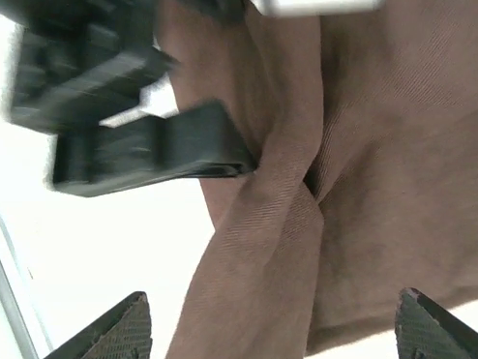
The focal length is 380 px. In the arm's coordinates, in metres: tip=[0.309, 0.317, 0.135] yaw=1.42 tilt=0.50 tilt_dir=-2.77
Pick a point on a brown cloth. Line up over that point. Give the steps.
Brown cloth: at (407, 126)
Going straight down, the gripper lands at: (330, 228)
Error right in the image ≈ 0.041 m
Error up in the image ≈ 0.056 m
Image right, in the arm's axes = (cos(yaw), sin(yaw)) = (cos(1.42), sin(1.42)) = (0.150, 0.989)
Image up, in the arm's axes = (-sin(yaw), cos(yaw)) = (-0.989, 0.150)
Move = error right × image right + error up × image up = 0.041 × (0.150, 0.989) + 0.056 × (-0.989, 0.150) = (-0.049, 0.049) m
Goal = tip + move = (0.309, 0.317) + (-0.049, 0.049) = (0.260, 0.366) m
Distance to move = √((-0.049)² + 0.049²) = 0.069 m
Lined up before the move (within 0.02 m)? 0.069 ≥ 0.02, so no
